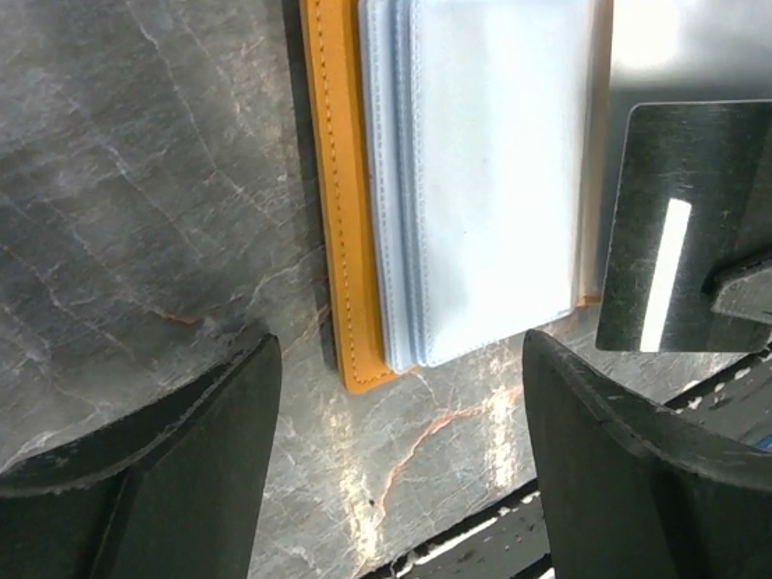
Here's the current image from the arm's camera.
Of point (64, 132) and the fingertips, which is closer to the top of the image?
point (64, 132)
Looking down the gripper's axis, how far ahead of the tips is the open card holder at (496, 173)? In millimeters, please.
about 35 millimeters
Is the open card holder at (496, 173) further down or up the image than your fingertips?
up
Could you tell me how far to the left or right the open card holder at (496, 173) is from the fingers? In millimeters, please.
right: 25 millimeters
